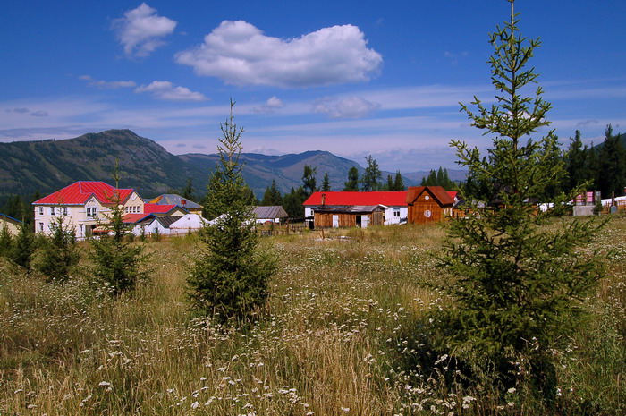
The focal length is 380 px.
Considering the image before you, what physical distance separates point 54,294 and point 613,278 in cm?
1429

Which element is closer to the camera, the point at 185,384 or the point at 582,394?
the point at 582,394

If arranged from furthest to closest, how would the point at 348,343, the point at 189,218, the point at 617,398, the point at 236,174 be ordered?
the point at 189,218 → the point at 236,174 → the point at 348,343 → the point at 617,398

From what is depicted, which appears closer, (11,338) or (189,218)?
(11,338)

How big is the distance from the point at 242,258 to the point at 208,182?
205 centimetres

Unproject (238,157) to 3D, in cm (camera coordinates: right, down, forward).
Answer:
(-166, -111, 838)

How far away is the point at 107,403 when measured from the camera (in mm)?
4340

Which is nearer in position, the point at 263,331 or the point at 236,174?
the point at 263,331

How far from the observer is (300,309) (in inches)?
277

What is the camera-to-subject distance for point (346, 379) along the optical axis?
4344 millimetres

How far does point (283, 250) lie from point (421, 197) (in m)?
38.6

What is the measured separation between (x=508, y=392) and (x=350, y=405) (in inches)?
61.1

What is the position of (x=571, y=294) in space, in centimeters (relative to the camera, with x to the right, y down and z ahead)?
(294, 99, 430)

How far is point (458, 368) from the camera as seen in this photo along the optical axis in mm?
4980

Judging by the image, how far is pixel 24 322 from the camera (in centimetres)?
757

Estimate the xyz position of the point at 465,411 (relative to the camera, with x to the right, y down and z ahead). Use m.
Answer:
(1.61, 2.15, 3.99)

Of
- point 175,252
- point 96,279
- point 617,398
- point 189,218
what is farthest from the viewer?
point 189,218

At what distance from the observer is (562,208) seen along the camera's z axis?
457 centimetres

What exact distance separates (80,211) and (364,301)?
76756mm

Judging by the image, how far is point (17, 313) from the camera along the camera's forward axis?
8375 mm

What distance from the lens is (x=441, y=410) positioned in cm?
388

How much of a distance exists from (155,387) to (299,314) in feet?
9.73

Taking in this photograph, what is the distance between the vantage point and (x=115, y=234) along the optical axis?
12.3m
